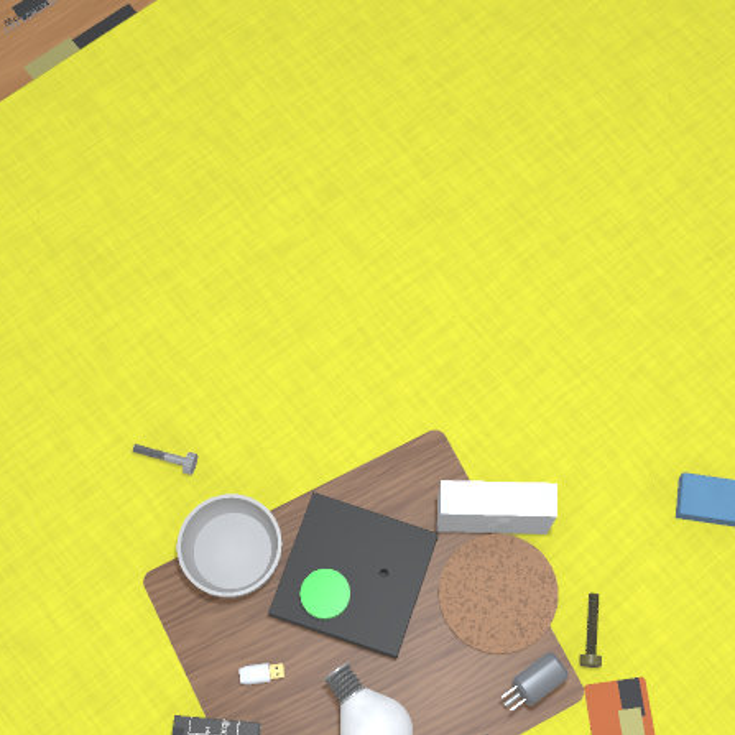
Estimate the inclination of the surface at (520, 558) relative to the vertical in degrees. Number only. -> 90
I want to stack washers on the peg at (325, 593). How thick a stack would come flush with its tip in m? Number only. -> 0.009
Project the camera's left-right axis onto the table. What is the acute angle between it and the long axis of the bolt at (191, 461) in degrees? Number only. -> 16
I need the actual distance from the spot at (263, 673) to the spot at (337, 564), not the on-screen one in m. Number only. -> 0.110
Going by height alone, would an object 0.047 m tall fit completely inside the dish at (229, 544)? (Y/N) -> N
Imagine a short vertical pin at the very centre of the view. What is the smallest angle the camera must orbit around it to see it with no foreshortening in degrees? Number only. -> 71
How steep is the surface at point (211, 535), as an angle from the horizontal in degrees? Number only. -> 1
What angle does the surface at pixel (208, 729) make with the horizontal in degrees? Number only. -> 0
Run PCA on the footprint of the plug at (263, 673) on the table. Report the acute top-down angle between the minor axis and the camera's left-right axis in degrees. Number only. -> 84
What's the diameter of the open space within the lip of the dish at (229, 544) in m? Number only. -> 0.082
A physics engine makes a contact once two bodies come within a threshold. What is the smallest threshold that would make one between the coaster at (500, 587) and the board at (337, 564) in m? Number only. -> 0.013
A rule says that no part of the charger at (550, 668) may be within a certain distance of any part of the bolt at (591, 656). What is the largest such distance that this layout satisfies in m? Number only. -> 0.016
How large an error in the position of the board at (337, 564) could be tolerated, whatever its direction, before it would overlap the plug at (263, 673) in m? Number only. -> 0.034
